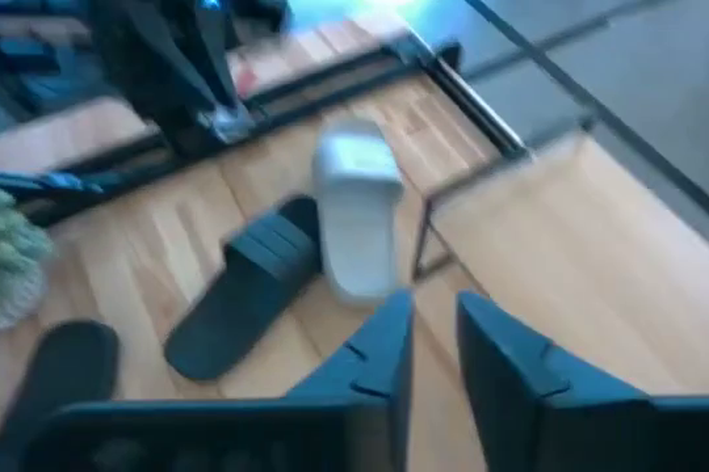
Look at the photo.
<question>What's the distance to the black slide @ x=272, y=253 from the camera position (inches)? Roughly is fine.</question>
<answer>approximately 18 in</answer>
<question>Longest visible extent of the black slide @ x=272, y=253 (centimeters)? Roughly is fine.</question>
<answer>approximately 23 cm</answer>
